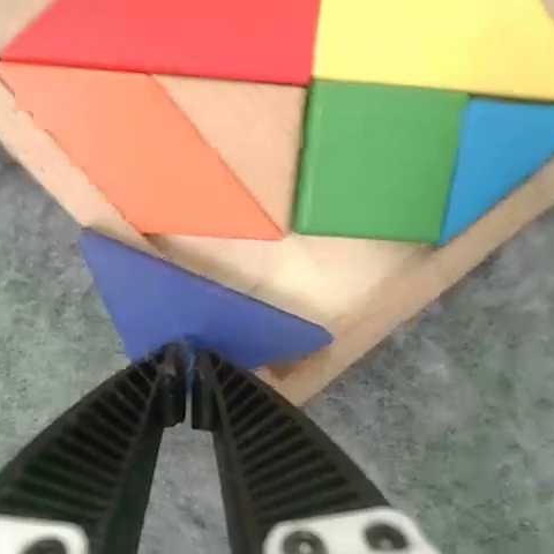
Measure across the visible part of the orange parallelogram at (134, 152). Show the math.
Real size: about 2.6 cm
Edge pixels: (98, 187), (181, 109)
Size in pixels = sqrt((181 - 98)^2 + (187 - 109)^2) = 114 px
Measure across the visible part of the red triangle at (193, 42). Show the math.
Real size: about 6.4 cm
Edge pixels: (14, 42), (314, 42)
Size in pixels = 314 - 14 = 300 px
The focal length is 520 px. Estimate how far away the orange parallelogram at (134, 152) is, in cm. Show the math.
Depth = focal length * real size / size in pixels = 520 * 2.6 / 114 = 11.9 cm
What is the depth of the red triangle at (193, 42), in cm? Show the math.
Depth = focal length * real size / size in pixels = 520 * 6.4 / 300 = 11.1 cm
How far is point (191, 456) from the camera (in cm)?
15.0
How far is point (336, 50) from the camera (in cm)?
11.4
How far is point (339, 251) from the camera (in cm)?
13.5
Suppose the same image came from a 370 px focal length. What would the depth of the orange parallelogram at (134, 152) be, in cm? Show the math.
Depth = focal length * real size / size in pixels = 370 * 2.6 / 114 = 8.4 cm
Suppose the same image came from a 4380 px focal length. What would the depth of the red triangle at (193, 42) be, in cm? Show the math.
Depth = focal length * real size / size in pixels = 4380 * 6.4 / 300 = 93.4 cm
